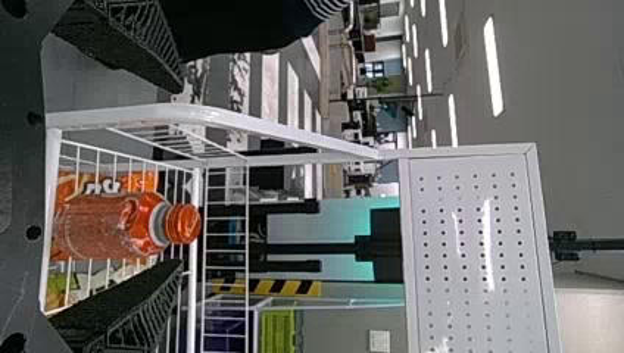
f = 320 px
Input: Locate the orange bottle and estimate the distance from the camera (centimeters). (Use n/a if it's out of view.)
Output: 103,225, 29 cm
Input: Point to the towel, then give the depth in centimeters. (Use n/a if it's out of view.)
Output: n/a
